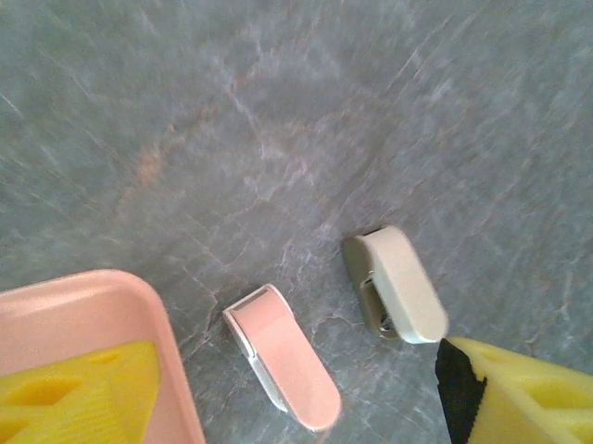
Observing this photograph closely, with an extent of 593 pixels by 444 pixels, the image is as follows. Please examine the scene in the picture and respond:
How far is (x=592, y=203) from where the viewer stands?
1.001 ft

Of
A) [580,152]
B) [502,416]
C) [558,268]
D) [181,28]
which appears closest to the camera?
[502,416]

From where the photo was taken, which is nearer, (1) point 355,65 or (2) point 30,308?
(2) point 30,308

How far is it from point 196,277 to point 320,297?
7.0 centimetres

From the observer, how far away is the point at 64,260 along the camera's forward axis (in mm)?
166

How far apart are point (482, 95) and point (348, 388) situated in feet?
0.76

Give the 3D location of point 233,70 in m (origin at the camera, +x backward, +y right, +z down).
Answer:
(-0.206, -0.034, -0.087)

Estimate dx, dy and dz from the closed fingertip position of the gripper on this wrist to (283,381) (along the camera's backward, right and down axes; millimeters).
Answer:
(-63, -5, 34)

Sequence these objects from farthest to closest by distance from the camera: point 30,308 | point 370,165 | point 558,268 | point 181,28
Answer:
1. point 558,268
2. point 370,165
3. point 181,28
4. point 30,308

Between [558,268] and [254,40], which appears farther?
[558,268]

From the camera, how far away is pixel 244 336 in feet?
0.54

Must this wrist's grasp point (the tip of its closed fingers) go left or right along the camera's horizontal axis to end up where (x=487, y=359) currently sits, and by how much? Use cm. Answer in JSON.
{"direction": "right", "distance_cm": 4.0}

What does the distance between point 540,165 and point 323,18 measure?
0.20 m

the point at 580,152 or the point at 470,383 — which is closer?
the point at 470,383

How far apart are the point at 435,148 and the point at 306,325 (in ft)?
0.49

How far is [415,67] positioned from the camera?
0.26 meters

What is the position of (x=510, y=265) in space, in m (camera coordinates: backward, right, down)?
(-0.263, 0.158, 0.031)

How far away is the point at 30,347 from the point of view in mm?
156

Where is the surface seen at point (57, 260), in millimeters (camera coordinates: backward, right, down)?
(-165, -107, 17)

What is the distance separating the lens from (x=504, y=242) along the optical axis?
264 mm

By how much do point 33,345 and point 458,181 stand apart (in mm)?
263

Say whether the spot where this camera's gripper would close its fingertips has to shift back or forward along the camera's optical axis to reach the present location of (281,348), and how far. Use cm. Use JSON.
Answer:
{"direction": "forward", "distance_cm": 6.7}

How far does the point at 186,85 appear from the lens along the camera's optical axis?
196mm

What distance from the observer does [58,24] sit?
177 millimetres

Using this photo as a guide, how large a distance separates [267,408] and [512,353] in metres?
0.14

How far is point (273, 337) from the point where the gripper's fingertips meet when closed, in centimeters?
7.0

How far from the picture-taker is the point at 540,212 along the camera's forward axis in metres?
0.28
